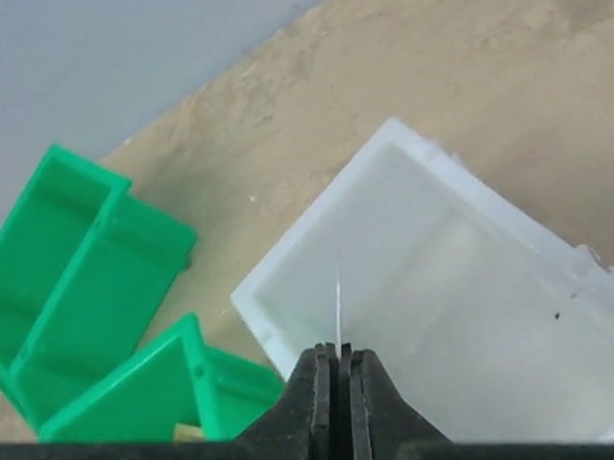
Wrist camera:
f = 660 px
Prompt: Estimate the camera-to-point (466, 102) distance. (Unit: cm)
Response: 39.5 cm

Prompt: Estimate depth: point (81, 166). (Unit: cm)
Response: 47.1 cm

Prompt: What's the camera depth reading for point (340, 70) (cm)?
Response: 47.3 cm

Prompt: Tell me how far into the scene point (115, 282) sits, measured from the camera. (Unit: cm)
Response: 44.7 cm

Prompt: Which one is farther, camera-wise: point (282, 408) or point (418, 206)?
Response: point (418, 206)

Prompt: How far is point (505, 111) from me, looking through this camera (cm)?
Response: 37.6 cm

